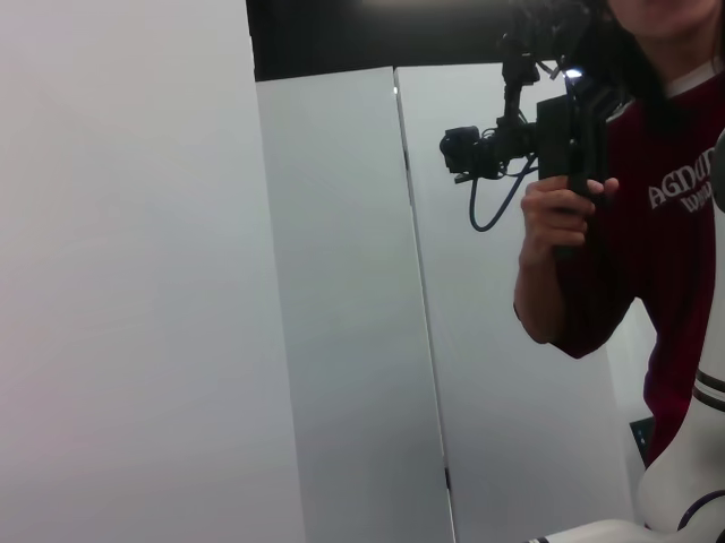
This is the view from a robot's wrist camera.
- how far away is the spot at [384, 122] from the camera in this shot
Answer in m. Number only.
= 1.50
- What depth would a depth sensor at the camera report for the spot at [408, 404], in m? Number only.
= 1.42
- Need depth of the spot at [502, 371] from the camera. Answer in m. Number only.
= 1.46
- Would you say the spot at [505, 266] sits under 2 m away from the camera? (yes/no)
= yes
